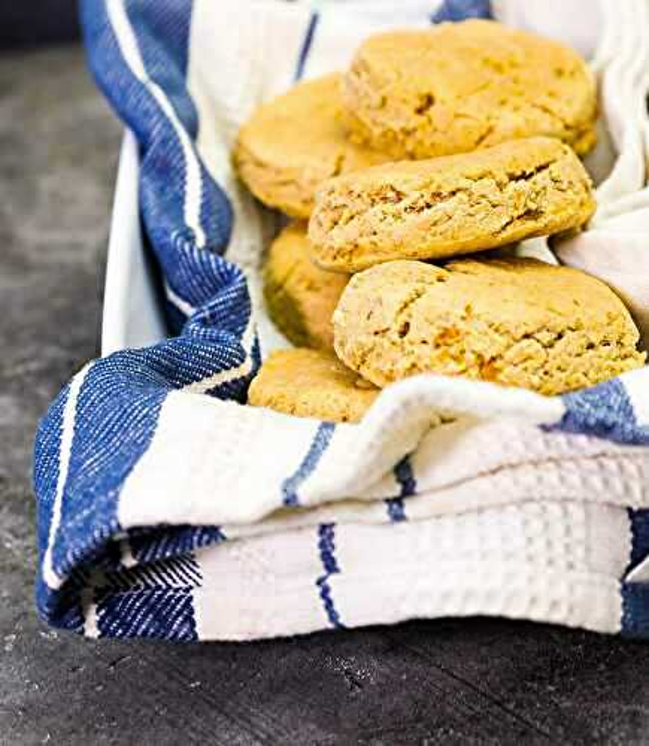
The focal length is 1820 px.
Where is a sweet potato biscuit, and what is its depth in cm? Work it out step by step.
Location: (487, 326)
Edges: (334, 317), (636, 331)
Apparent size = √((636 − 334)² + (331 − 317)²) = 302 px
Real size ≈ 6.3 cm
Depth = focal length × real size ÷ apparent size = 1820 × 6.3 ÷ 302 = 38.0 cm
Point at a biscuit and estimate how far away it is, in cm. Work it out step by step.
Location: (449, 203)
Edges: (309, 230), (590, 179)
Apparent size = √((590 − 309)² + (230 − 179)²) = 286 px
Real size ≈ 6.2 cm
Depth = focal length × real size ÷ apparent size = 1820 × 6.2 ÷ 286 = 39.5 cm
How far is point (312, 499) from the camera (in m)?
0.348
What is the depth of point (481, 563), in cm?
35.5
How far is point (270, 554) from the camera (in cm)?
36.3
